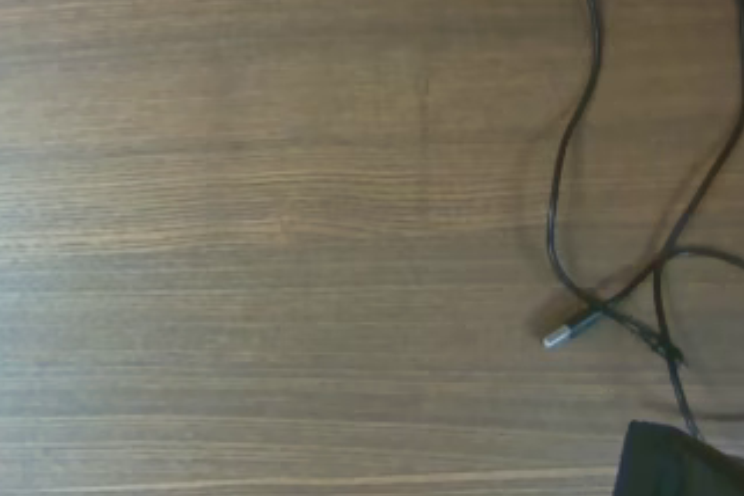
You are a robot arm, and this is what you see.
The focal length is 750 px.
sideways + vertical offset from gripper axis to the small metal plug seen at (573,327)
Right by 149 mm, then down by 150 mm
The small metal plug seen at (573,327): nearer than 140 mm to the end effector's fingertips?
No
